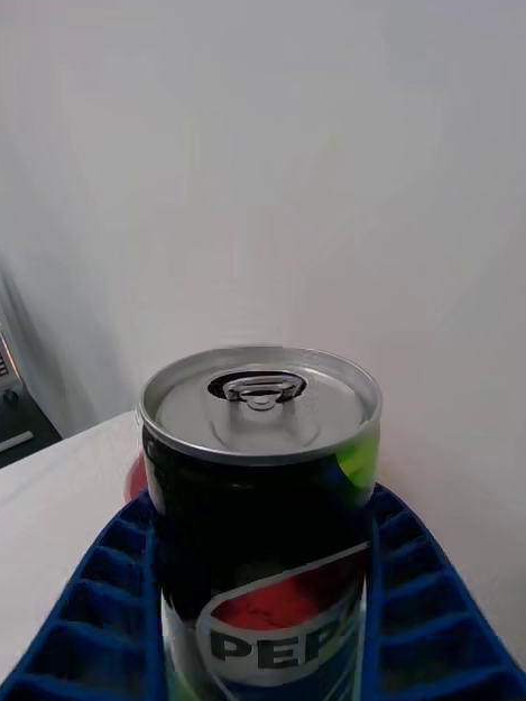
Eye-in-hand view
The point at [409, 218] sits 284 millimeters from the camera.
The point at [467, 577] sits 365 millimeters from the camera.
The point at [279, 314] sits 432 millimeters from the camera.
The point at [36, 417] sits 2903 millimeters from the camera.
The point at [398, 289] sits 312 millimeters from the camera.
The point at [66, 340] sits 1317 millimeters from the camera.
